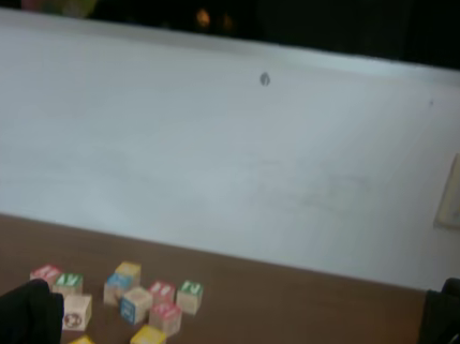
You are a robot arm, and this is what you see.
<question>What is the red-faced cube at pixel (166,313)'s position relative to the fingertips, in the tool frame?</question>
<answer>left by 74 millimetres, down by 271 millimetres and forward by 254 millimetres</answer>
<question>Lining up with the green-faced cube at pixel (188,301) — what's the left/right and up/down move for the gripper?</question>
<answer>left by 53 millimetres and down by 294 millimetres</answer>
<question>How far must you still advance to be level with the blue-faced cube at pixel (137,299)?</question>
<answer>273 millimetres</answer>
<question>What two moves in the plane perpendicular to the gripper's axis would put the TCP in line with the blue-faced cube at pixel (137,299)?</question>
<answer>left by 115 millimetres and down by 267 millimetres</answer>
